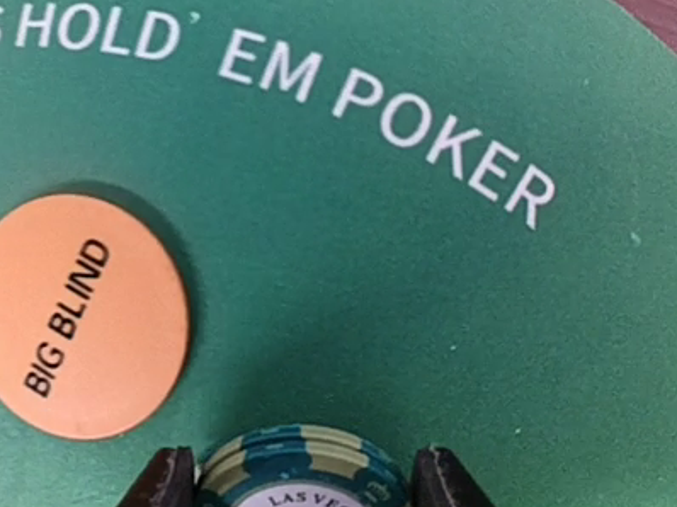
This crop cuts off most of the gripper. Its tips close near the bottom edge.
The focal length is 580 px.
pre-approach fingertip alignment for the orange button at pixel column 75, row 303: 4.5 centimeters to the left and 2.1 centimeters up
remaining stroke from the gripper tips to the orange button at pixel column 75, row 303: 2.4 centimeters
